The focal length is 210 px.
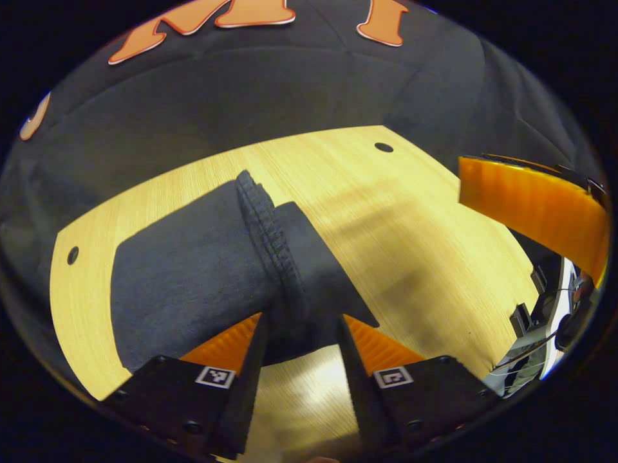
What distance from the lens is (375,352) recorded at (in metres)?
0.088

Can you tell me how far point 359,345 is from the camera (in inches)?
3.81

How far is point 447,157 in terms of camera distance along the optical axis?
1.900 ft

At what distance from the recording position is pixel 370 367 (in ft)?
0.239

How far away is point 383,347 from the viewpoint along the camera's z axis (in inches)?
3.60

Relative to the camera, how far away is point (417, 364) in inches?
2.46
